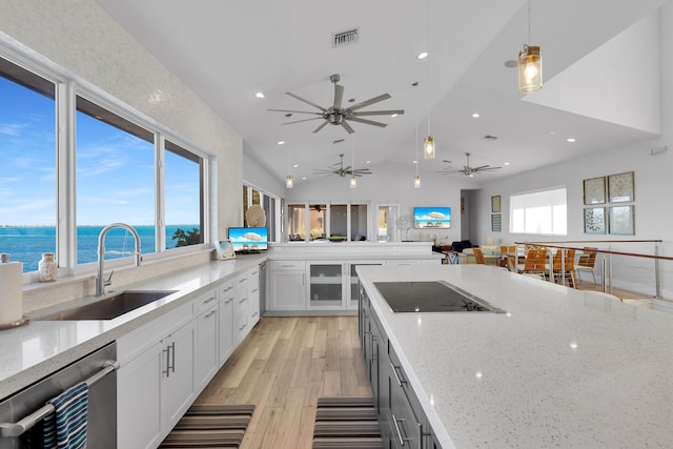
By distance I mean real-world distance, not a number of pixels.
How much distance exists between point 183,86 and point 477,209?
459 inches

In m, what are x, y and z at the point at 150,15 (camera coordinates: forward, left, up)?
(2.11, 1.22, 1.38)

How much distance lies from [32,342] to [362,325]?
86.5 inches

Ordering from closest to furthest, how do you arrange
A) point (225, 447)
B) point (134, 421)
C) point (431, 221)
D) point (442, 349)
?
point (442, 349) → point (134, 421) → point (225, 447) → point (431, 221)

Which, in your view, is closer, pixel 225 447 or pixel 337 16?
pixel 225 447

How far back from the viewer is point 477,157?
869 cm

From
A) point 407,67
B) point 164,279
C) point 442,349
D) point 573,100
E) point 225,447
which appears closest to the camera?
point 442,349

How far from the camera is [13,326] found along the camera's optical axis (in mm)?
1288

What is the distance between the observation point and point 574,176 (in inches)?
293

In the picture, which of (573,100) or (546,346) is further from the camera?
(573,100)

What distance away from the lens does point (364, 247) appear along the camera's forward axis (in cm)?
467

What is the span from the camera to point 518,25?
350cm

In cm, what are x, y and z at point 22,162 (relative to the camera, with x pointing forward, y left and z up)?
(168, 164, 32)

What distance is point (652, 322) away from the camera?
1290 mm

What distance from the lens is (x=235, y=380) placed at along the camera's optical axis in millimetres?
2654

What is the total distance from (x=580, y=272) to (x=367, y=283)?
7.40 metres

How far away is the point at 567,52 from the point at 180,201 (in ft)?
16.3

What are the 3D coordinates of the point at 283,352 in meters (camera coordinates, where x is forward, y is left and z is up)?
(3.21, 0.53, -1.28)

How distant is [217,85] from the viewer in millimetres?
3182

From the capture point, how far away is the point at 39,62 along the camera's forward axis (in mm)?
1684

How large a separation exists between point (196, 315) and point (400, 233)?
9737 mm

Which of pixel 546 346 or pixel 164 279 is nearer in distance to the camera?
pixel 546 346

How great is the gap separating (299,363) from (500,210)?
32.6 ft
